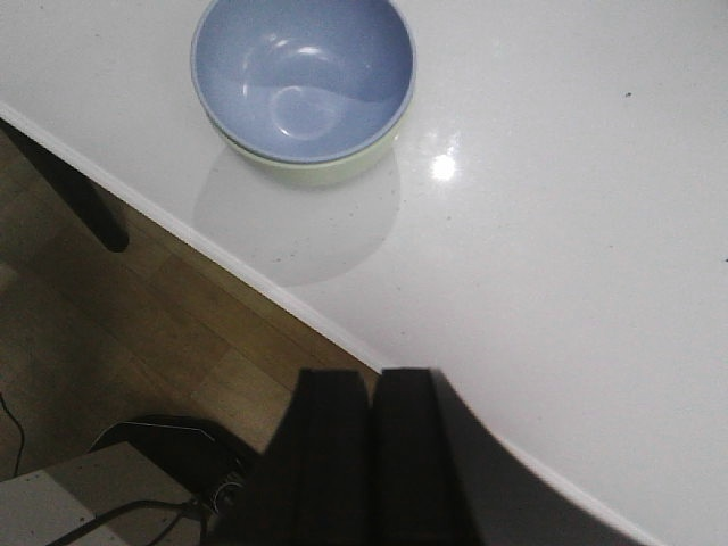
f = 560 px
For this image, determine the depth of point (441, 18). Around 45.0 centimeters.
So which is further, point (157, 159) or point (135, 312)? Point (135, 312).
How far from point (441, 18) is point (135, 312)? Around 93.3 centimeters.
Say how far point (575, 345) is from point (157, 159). Around 30.5 centimeters.
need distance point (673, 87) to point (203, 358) Around 94.4 centimeters.
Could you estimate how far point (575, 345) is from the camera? Around 33.7 centimeters.
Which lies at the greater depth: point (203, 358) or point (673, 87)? Point (203, 358).
